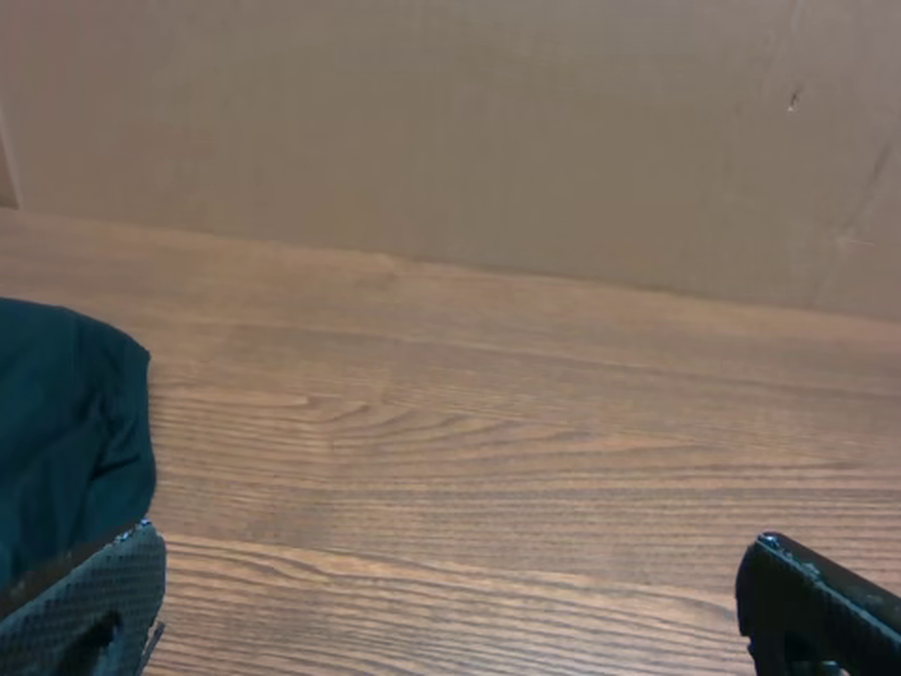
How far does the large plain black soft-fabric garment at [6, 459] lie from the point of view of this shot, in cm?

The estimated depth of the large plain black soft-fabric garment from the camera is 29.0 centimetres.

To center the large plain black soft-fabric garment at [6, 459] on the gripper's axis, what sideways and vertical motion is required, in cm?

Aligning the claw with the large plain black soft-fabric garment at [6, 459] in the gripper frame takes 21.6 centimetres left and 10.7 centimetres down.

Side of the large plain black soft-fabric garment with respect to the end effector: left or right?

Relative to the end effector, the large plain black soft-fabric garment falls on the left.

